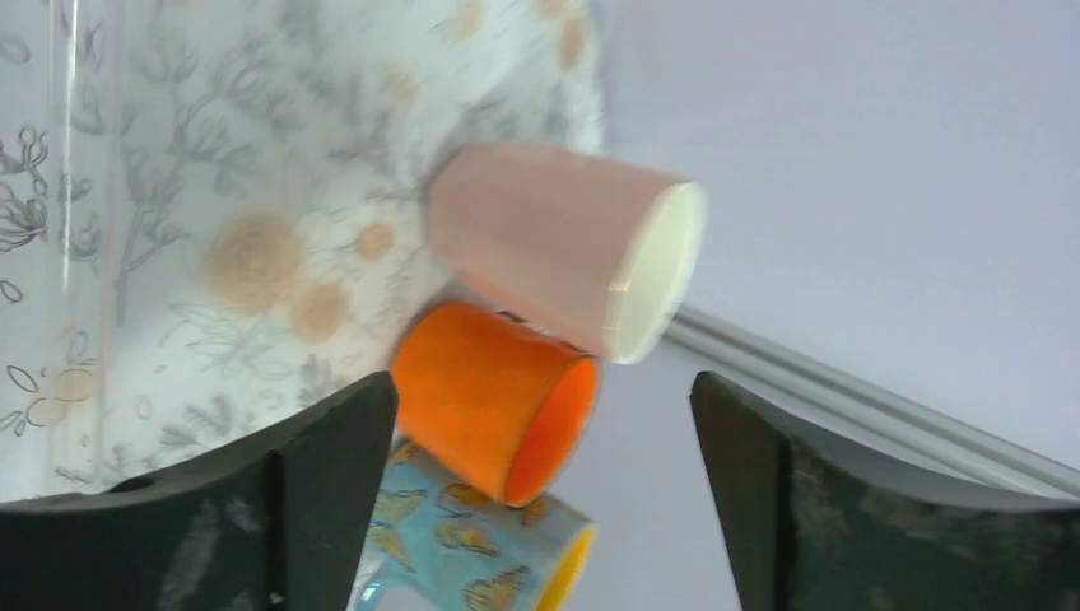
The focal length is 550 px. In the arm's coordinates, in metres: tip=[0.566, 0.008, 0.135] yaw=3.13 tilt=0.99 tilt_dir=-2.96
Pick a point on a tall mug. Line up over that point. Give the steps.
Tall mug: at (568, 229)
Spot straight below the gripper: (265, 241)
Gap right in the image ≈ 0.071 m
Gap up in the image ≈ -0.004 m
Image right, in the arm's axes = (cos(yaw), sin(yaw)) = (cos(3.13), sin(3.13)) = (-1.000, 0.012)
Image up, in the arm's axes = (-sin(yaw), cos(yaw)) = (-0.012, -1.000)
Move = gap right · image right + gap up · image up = 0.071 · (-1.000, 0.012) + (-0.004) · (-0.012, -1.000) = (-0.071, 0.005) m
Target = tip + move = (0.566, 0.008) + (-0.071, 0.005) = (0.495, 0.013) m
Length of the move = √((-0.071)² + 0.005²) = 0.071 m
Lined up already (within 0.02 m)? 0.071 ≥ 0.02, so no
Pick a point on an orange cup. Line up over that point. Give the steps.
Orange cup: at (497, 382)
Spot straight below the gripper: (265, 241)
Gap right in the image ≈ 0.048 m
Gap up in the image ≈ -0.083 m
Image right, in the arm's axes = (cos(yaw), sin(yaw)) = (cos(3.13), sin(3.13)) = (-1.000, 0.012)
Image up, in the arm's axes = (-sin(yaw), cos(yaw)) = (-0.012, -1.000)
Move = gap right · image right + gap up · image up = 0.048 · (-1.000, 0.012) + (-0.083) · (-0.012, -1.000) = (-0.047, 0.084) m
Target = tip + move = (0.566, 0.008) + (-0.047, 0.084) = (0.519, 0.092) m
Length of the move = √((-0.047)² + 0.084²) = 0.096 m
Lined up already (within 0.02 m)? 0.096 ≥ 0.02, so no
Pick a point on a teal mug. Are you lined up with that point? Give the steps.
Teal mug: at (489, 556)
Spot straight below the gripper: (265, 241)
Gap right in the image ≈ 0.006 m
Gap up in the image ≈ -0.163 m
Image right, in the arm's axes = (cos(yaw), sin(yaw)) = (cos(3.13), sin(3.13)) = (-1.000, 0.012)
Image up, in the arm's axes = (-sin(yaw), cos(yaw)) = (-0.012, -1.000)
Move = gap right · image right + gap up · image up = 0.006 · (-1.000, 0.012) + (-0.163) · (-0.012, -1.000) = (-0.004, 0.163) m
Target = tip + move = (0.566, 0.008) + (-0.004, 0.163) = (0.562, 0.171) m
Length of the move = √((-0.004)² + 0.163²) = 0.163 m
Lined up (within 0.02 m)? 0.163 ≥ 0.02, so no
